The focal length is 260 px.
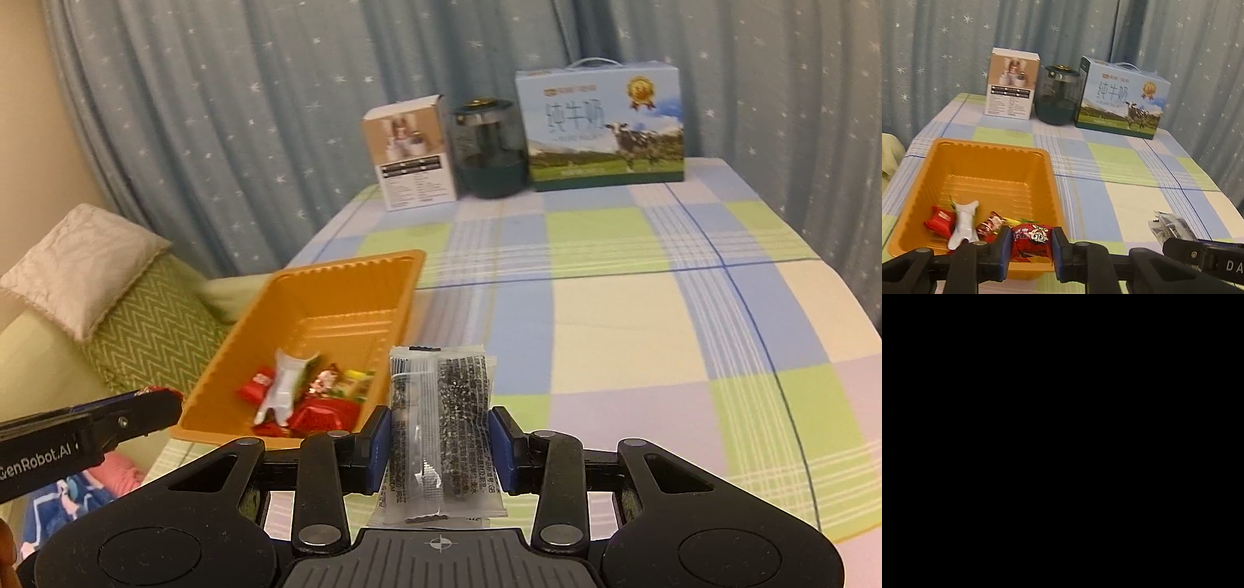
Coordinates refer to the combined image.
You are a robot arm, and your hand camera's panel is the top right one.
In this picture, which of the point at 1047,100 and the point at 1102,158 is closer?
the point at 1102,158

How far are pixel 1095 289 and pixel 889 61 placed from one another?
43.36 inches

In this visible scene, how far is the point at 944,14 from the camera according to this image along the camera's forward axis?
78.4cm

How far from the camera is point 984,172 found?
18.82 inches

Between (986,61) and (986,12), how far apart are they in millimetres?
180

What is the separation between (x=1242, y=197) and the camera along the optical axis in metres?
1.216

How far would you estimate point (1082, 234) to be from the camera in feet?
1.377

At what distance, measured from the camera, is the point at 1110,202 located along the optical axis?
1.682 feet

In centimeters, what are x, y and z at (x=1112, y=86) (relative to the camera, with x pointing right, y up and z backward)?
(15.0, 18.1, -75.9)

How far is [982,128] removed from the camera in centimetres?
66.1

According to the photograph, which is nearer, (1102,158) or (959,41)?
(1102,158)

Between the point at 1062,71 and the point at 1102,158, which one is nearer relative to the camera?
the point at 1102,158

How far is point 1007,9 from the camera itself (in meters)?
0.815

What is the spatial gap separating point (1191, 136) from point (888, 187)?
45.65 inches

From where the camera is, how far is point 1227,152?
1221 mm

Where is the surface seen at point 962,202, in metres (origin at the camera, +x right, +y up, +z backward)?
(-0.171, -0.093, -0.416)

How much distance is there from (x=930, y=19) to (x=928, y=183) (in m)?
0.725
